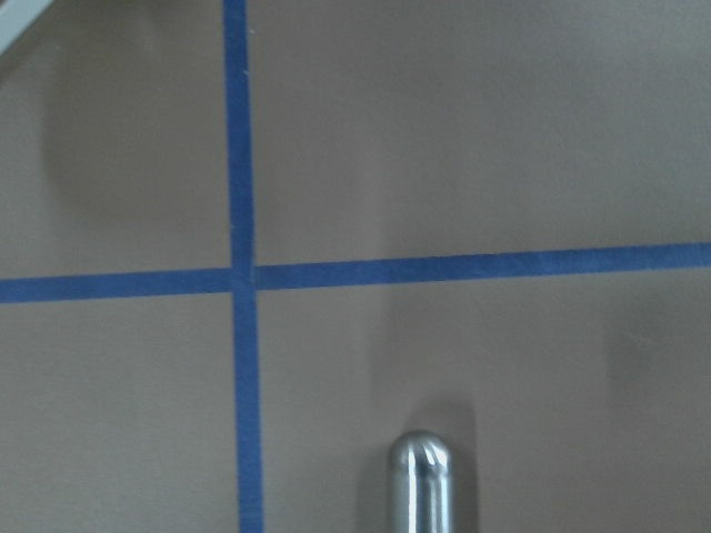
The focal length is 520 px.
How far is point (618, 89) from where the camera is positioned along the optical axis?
205mm

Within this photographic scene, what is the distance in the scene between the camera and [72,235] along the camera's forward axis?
208 mm

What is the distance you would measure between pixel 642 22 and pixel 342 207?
140 millimetres

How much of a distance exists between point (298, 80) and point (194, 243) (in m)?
0.078

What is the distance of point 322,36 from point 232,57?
3.7 centimetres

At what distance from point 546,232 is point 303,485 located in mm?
138

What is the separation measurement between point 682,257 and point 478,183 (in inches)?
3.33

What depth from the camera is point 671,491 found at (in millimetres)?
199

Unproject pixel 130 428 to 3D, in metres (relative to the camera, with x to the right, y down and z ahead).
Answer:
(-0.090, 0.063, 0.205)

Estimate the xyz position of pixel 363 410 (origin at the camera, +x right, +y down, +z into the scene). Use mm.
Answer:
(3, 55, 203)

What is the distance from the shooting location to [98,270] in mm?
208

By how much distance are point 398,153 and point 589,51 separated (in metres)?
0.086

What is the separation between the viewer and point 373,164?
20.6 cm

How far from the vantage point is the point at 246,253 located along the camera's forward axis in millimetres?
206

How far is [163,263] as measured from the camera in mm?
207

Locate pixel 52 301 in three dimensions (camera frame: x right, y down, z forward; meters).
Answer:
(-0.122, 0.013, 0.208)

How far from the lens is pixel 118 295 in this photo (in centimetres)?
20.7

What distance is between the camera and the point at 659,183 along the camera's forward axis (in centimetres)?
20.3
